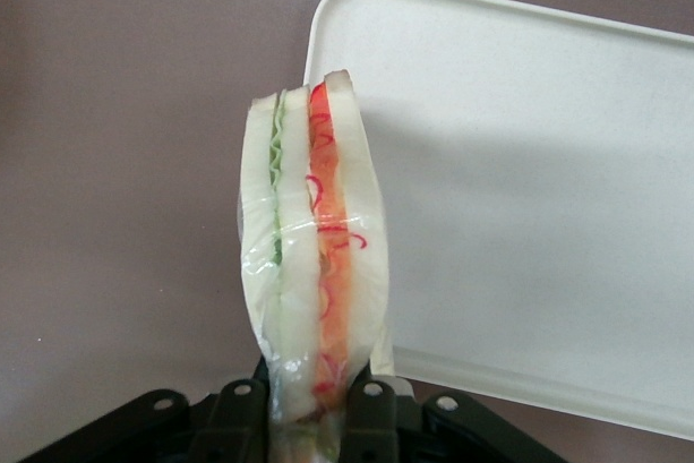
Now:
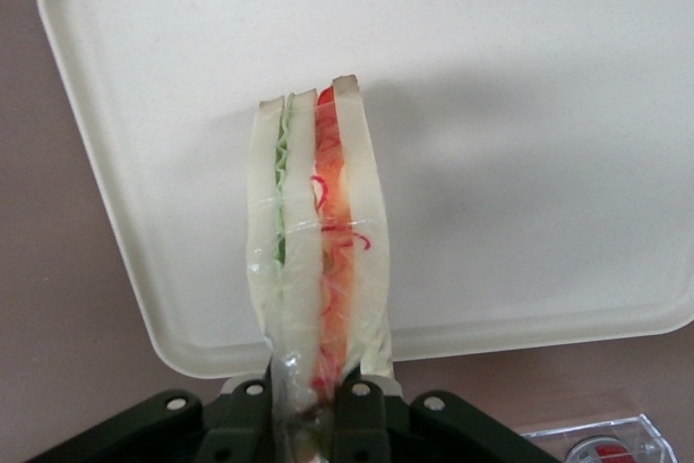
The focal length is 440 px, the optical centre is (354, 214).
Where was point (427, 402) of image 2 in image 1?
on the gripper
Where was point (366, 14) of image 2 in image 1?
[563, 99]
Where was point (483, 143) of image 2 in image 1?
[617, 231]
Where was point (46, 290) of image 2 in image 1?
[201, 236]
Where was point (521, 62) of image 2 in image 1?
[675, 176]
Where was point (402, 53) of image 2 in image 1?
[579, 139]
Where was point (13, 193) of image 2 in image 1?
[213, 150]
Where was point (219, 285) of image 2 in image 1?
hidden
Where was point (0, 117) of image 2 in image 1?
[234, 89]
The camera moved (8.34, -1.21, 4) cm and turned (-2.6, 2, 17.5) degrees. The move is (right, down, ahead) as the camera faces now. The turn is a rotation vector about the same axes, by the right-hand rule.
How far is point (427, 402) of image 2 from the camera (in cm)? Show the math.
Same point in image 1: it moves with the camera, so can't triangulate
Depth ≈ 10.9 cm
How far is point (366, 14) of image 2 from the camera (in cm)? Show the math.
Same point in image 1: (563, 99)
Lens distortion: small
Corrected for the turn = (563, 99) rotated by (2.6, -2, -17.5) degrees = (501, 24)
Parallax in x = 501 - 366 = 135 px
Pixels from centre = 501 - 354 = 147 px
Depth = (focal length · move right - pixels from centre · move ahead) / parallax = (440 · 8.34 - 147 · 4) / 135 = (3669.6 - 588) / 135 = 3081.6 / 135 = 22.8 cm
